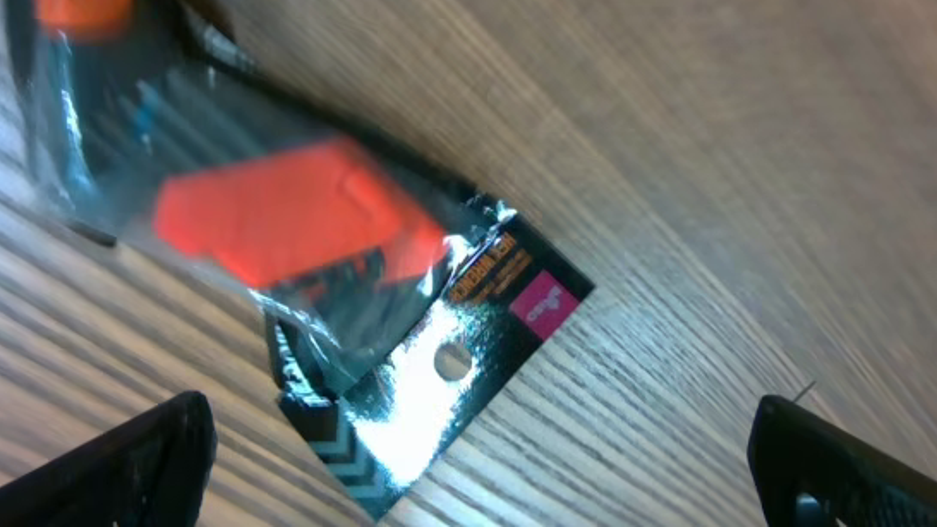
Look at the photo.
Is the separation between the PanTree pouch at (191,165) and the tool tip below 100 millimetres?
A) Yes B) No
A
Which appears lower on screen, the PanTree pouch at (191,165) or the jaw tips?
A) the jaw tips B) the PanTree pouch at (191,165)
A
